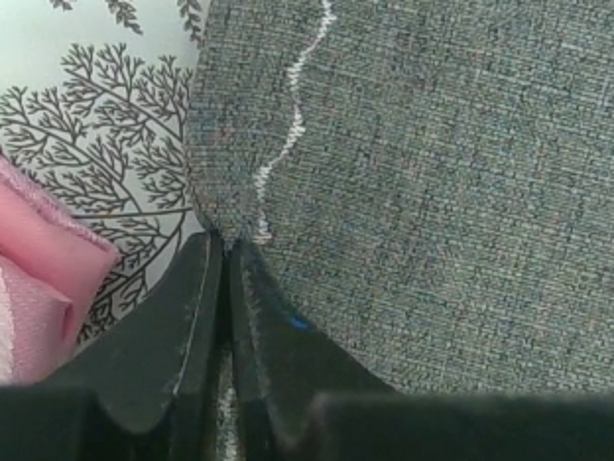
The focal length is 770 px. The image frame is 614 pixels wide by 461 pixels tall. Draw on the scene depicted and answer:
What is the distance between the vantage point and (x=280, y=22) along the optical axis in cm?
14.6

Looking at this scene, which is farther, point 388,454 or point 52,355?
point 52,355

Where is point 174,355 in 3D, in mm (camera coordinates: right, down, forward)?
(-16, 14, 90)

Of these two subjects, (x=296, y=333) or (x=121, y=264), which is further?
(x=121, y=264)

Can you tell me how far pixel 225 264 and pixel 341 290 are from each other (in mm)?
28

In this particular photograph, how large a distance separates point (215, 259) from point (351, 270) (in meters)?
0.03

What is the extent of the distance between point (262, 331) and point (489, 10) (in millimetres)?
84

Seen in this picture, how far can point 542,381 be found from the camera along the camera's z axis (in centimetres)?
16.5

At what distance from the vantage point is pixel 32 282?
136 millimetres

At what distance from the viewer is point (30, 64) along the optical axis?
147 mm

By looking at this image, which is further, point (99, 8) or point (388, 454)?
point (99, 8)

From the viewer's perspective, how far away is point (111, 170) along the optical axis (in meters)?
0.15

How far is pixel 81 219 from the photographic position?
0.15 meters

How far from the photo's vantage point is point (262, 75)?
0.15 meters

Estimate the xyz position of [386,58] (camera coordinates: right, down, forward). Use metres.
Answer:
(0.015, -0.033, 0.148)

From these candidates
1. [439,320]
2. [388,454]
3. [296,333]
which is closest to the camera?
[388,454]

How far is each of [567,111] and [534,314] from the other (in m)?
0.04

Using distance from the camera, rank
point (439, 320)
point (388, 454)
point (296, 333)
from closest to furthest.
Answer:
point (388, 454)
point (296, 333)
point (439, 320)

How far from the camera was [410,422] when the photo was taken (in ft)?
0.12

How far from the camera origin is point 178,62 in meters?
0.15

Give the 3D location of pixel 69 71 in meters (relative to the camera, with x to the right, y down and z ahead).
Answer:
(-0.047, -0.031, 0.147)
